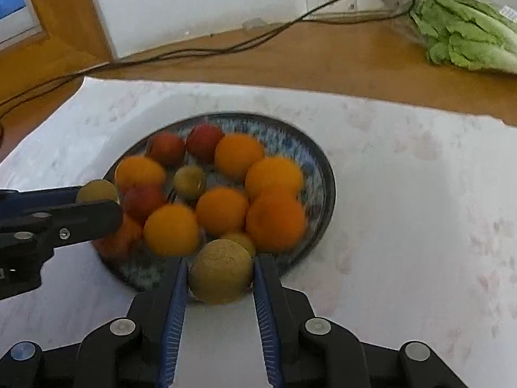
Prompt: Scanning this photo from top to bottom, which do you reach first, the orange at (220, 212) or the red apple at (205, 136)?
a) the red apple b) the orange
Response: a)

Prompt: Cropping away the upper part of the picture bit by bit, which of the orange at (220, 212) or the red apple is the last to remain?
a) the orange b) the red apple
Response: a)

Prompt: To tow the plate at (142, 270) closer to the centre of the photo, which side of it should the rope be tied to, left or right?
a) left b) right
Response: b)

